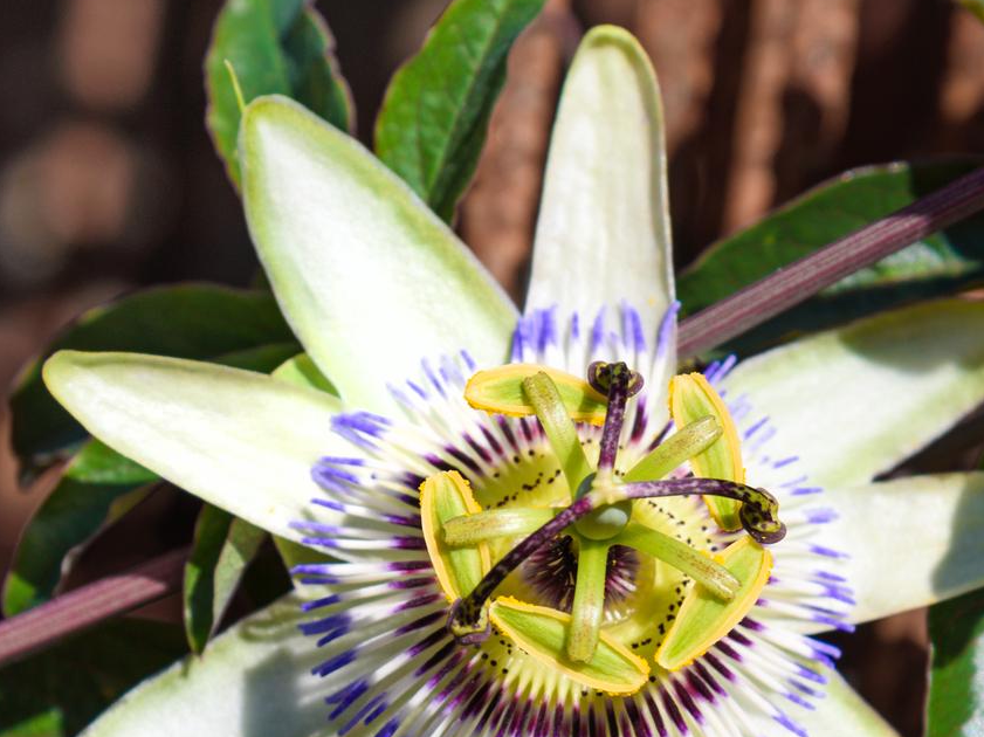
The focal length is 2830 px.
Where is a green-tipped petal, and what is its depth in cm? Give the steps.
Position in the image: (605, 191)
Edge pixels: (610, 27), (647, 386)
Size in the image = sqrt((647 - 610)**2 + (386 - 27)**2) = 361 px
Real size ~ 2.8 cm
Distance = focal length * real size / size in the image = 2830 * 2.8 / 361 = 22.0 cm
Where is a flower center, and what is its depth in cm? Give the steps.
Position in the image: (605, 530)
Edge pixels: (424, 530), (783, 532)
Size in the image = sqrt((783 - 424)**2 + (532 - 530)**2) = 359 px
Real size ~ 2.7 cm
Distance = focal length * real size / size in the image = 2830 * 2.7 / 359 = 21.3 cm
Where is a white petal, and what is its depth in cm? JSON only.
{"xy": [885, 381], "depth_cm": 21.9}
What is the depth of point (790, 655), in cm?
22.0
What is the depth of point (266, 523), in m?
0.210
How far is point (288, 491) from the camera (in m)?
0.212
